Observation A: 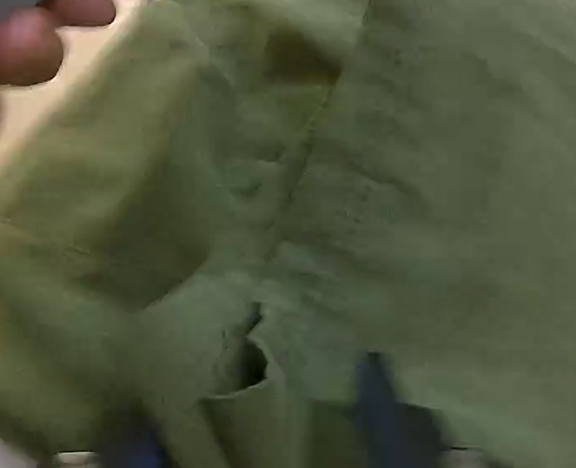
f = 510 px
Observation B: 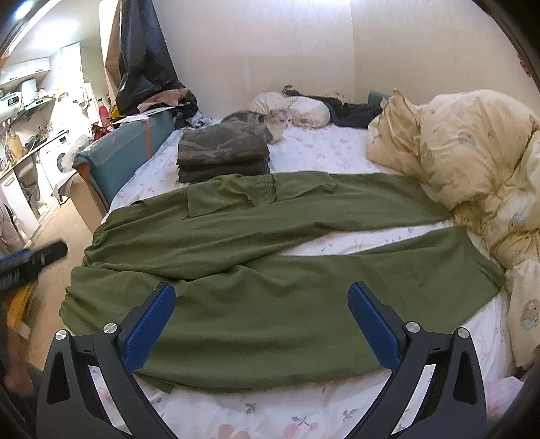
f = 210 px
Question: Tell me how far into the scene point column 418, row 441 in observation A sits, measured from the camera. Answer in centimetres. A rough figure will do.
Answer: 8 cm

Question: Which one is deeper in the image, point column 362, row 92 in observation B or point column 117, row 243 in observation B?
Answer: Point column 362, row 92 in observation B

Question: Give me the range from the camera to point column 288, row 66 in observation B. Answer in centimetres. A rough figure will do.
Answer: 128 cm

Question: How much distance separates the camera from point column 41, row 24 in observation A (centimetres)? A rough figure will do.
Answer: 12 cm

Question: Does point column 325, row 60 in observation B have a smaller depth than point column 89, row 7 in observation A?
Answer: No

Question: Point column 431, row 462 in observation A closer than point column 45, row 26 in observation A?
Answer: Yes

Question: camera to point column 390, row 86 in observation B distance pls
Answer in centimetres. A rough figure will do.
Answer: 101 cm

